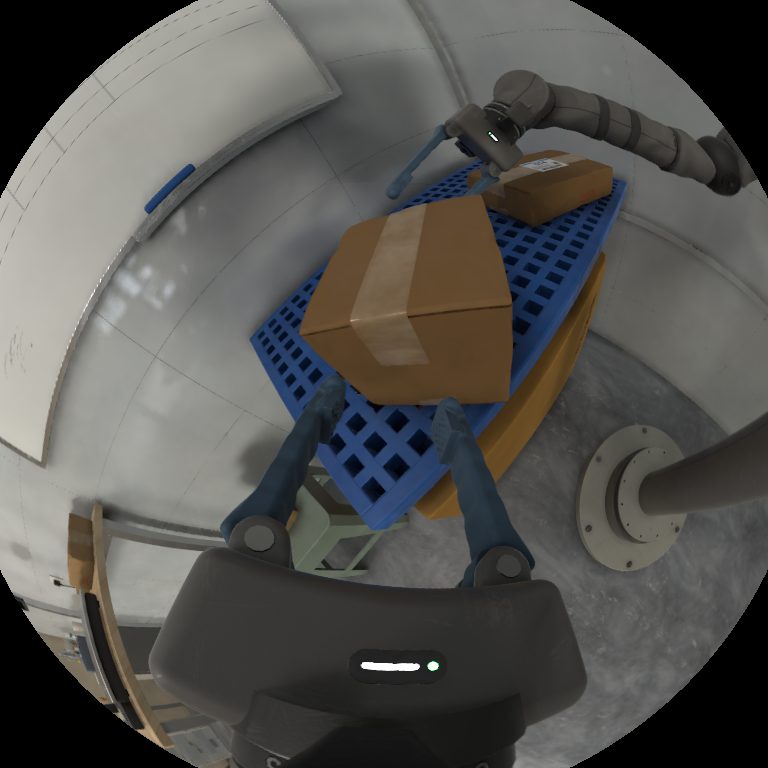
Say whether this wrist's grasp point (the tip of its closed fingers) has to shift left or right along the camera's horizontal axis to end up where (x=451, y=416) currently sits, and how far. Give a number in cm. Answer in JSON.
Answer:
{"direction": "right", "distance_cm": 3.7}

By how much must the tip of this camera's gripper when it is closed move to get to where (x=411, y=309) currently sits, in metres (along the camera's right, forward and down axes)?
(0.013, -0.021, -0.063)

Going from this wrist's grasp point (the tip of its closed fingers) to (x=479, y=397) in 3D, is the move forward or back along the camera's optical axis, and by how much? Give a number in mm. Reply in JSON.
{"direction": "forward", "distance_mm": 68}

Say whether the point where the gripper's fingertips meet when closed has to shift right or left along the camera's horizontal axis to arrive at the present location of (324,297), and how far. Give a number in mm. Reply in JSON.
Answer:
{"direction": "left", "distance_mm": 54}

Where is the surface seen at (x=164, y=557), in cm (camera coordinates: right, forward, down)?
(-95.7, 64.0, 75.7)

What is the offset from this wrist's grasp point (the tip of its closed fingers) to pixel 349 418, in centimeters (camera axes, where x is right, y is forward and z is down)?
(-4.8, 14.6, 2.7)

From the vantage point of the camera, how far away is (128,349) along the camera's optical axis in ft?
1.163

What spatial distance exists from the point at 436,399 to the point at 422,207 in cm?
20.3

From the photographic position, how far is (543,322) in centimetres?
27.0

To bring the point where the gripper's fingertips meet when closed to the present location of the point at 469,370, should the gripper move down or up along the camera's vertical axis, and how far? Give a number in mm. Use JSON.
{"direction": "up", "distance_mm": 28}

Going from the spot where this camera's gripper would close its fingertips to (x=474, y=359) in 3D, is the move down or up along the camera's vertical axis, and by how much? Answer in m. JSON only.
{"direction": "up", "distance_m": 0.036}

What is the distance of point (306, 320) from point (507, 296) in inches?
5.87

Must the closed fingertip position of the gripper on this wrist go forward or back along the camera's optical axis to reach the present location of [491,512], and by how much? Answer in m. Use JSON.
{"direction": "back", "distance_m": 0.089}

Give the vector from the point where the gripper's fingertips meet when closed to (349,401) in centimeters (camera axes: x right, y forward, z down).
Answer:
(-4.9, 15.8, 0.6)

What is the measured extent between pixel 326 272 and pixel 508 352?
0.572ft

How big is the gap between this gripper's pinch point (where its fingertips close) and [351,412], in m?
0.157

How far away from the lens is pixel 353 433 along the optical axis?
1.015 ft

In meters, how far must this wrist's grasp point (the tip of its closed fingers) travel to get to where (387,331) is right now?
0.053

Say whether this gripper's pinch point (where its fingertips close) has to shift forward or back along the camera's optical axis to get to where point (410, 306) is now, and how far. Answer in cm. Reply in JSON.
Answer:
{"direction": "back", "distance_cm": 2.0}

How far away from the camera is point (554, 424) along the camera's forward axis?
0.822 metres
